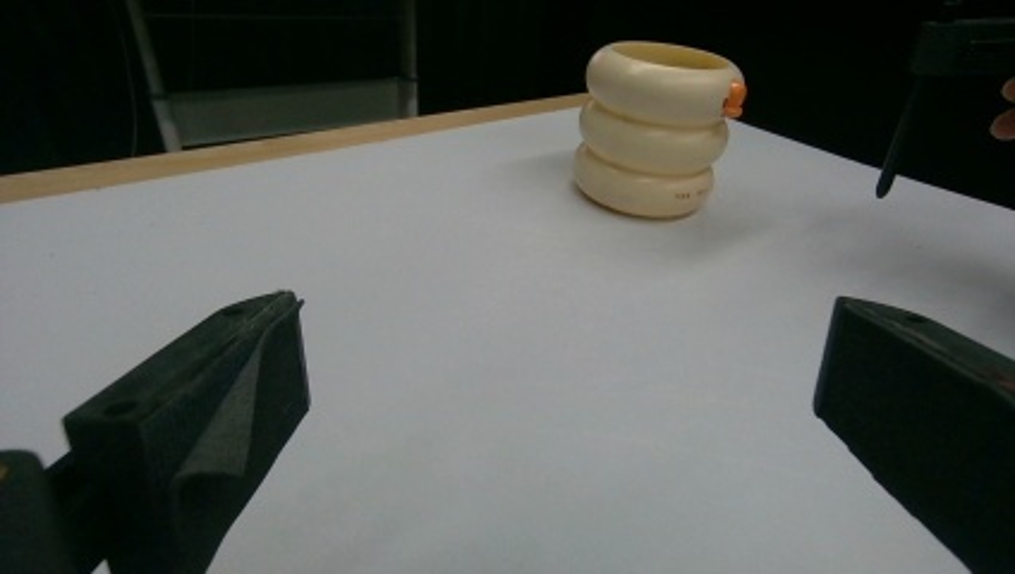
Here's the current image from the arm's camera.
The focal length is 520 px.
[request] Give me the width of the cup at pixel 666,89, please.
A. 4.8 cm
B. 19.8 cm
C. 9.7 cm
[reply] C. 9.7 cm
